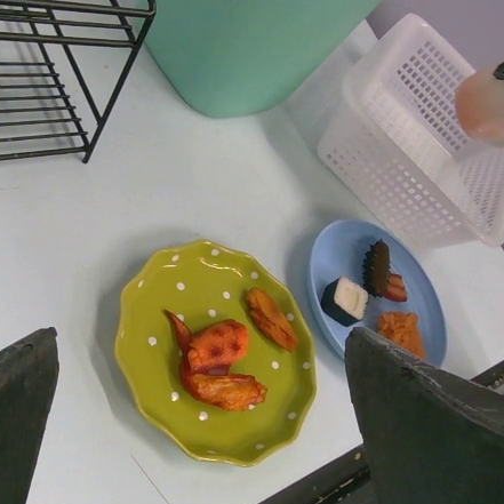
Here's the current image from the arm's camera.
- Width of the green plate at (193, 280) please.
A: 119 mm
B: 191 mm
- B
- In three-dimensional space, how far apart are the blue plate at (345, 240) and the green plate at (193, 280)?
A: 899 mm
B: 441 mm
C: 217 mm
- C
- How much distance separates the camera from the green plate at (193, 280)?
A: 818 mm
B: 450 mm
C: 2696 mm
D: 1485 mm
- B
